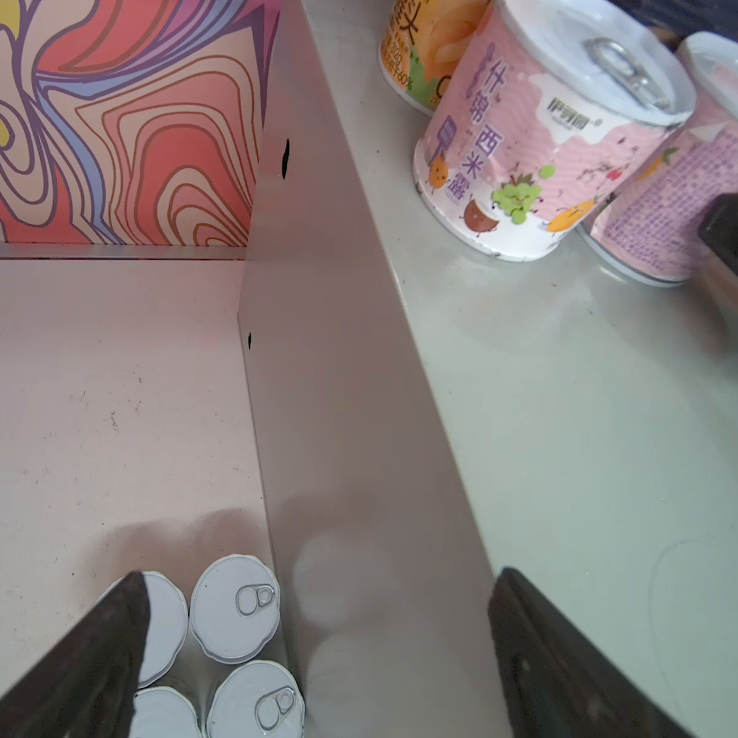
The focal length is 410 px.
(1) I need to know whether the pink-labelled can located at (570,93) is less than 0.1 m from the hand's fingertips.
Solution: no
